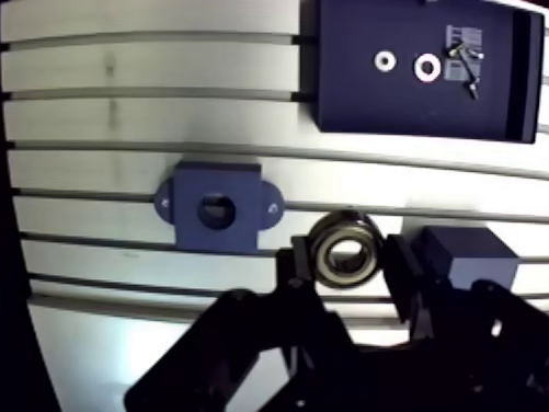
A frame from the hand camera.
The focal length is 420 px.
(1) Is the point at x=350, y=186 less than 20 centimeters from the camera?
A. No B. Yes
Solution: A
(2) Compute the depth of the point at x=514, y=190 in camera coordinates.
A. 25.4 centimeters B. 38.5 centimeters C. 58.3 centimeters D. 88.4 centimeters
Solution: B
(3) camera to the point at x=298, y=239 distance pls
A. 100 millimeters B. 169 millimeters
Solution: B
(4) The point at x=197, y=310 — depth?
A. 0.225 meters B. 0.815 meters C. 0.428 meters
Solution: C
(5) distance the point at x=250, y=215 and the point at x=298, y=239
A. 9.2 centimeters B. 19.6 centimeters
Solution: B
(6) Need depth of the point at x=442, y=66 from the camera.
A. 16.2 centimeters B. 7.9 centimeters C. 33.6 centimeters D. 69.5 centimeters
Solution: C
